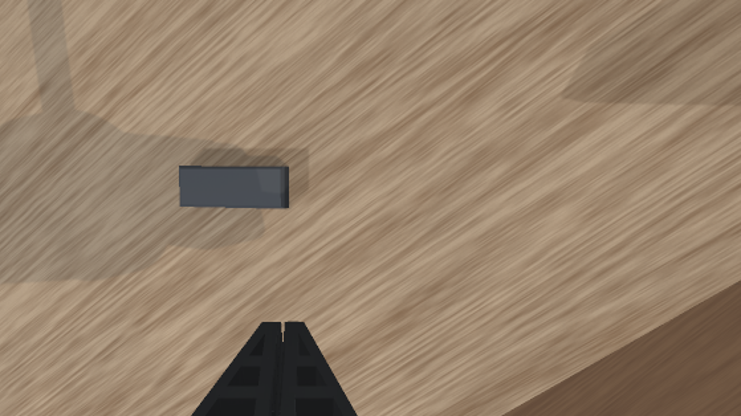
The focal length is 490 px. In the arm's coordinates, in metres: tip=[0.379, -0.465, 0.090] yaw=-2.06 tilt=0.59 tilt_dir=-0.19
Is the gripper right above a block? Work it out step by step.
Block: at (233, 186)
Spot straight below the gripper: (334, 275)
Offset right in the picture ≈ -0.046 m
Offset up in the picture ≈ 0.042 m
Picture right, in the arm's axes = (cos(yaw), sin(yaw)) = (cos(-2.06), sin(-2.06)) = (-0.470, -0.883)
Picture up, in the arm's axes = (-sin(yaw), cos(yaw)) = (0.883, -0.470)
Move = offset right × picture right + offset up × picture up = -0.046 × (-0.470, -0.883) + 0.042 × (0.883, -0.470) = (0.059, 0.021) m
New position = tip + move = (0.379, -0.465) + (0.059, 0.021) = (0.438, -0.444) m
Length of the move = √(0.059² + 0.021²) = 0.063 m
Lined up (within 0.02 m)? 0.063 ≥ 0.02, so no
